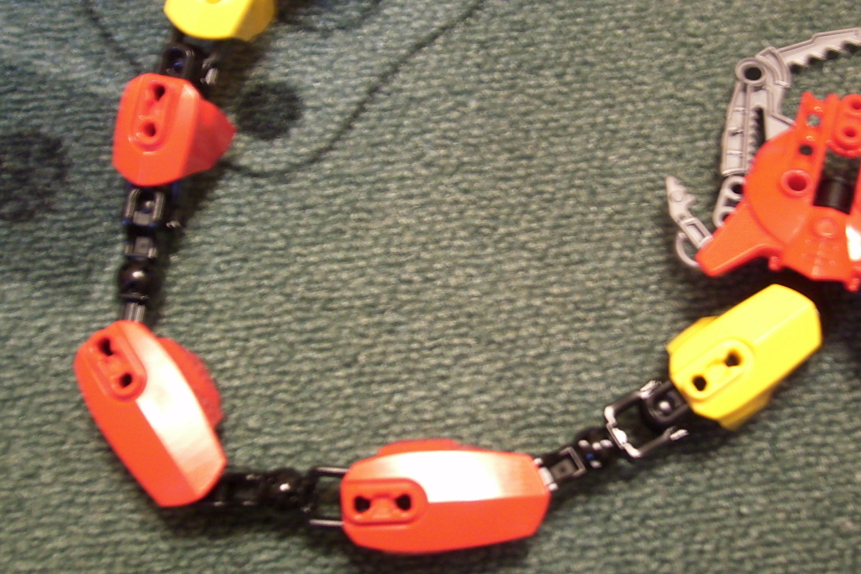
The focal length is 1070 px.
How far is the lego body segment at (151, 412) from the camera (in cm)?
24.6
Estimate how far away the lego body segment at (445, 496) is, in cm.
24.3
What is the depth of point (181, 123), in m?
0.248
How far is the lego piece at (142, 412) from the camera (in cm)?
24.6
